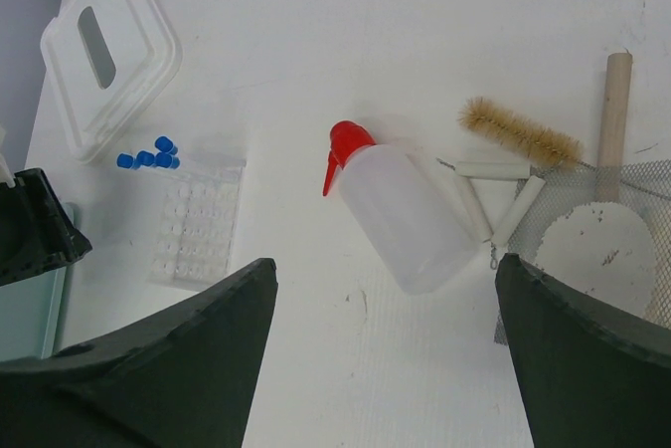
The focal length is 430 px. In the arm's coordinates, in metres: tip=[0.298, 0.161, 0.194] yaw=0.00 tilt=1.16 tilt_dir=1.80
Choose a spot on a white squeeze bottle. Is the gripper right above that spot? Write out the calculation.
White squeeze bottle: pixel (417, 236)
Spot straight below the gripper: (503, 289)
Error right in the picture ≈ -0.043 m
Error up in the picture ≈ 0.033 m
Picture right, in the arm's axes = (cos(yaw), sin(yaw)) = (cos(0.00), sin(0.00)) = (1.000, 0.000)
Picture up, in the arm's axes = (-sin(yaw), cos(yaw)) = (0.000, 1.000)
Move = error right · picture right + error up · picture up = -0.043 · (1.000, 0.000) + 0.033 · (0.000, 1.000) = (-0.043, 0.033) m
New position = tip + move = (0.298, 0.161) + (-0.043, 0.033) = (0.255, 0.194) m
Length of the move = √((-0.043)² + 0.033²) = 0.054 m
Lined up (within 0.02 m)? 0.054 ≥ 0.02, so no
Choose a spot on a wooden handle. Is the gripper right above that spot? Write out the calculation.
Wooden handle: pixel (619, 62)
Spot straight below the gripper: (503, 289)
Error right in the picture ≈ 0.089 m
Error up in the picture ≈ 0.135 m
Picture right, in the arm's axes = (cos(yaw), sin(yaw)) = (cos(0.00), sin(0.00)) = (1.000, 0.000)
Picture up, in the arm's axes = (-sin(yaw), cos(yaw)) = (0.000, 1.000)
Move = error right · picture right + error up · picture up = 0.089 · (1.000, 0.000) + 0.135 · (0.000, 1.000) = (0.089, 0.135) m
New position = tip + move = (0.298, 0.161) + (0.089, 0.135) = (0.387, 0.296) m
Length of the move = √(0.089² + 0.135²) = 0.162 m
Lined up (within 0.02 m)? 0.162 ≥ 0.02, so no
